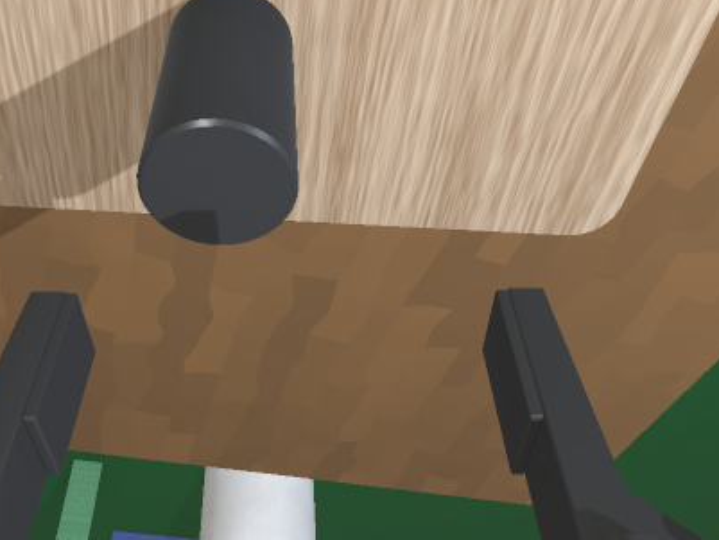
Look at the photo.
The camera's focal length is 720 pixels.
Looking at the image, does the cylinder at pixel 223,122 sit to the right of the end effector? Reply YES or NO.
NO.
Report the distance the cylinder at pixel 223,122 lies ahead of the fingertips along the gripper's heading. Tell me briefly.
The approach-axis offset between the TCP and the cylinder at pixel 223,122 is 2.6 inches.
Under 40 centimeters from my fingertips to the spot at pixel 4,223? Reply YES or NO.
YES.
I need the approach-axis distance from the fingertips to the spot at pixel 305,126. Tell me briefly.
The approach depth from the fingertips to the spot at pixel 305,126 is about 5.9 inches.
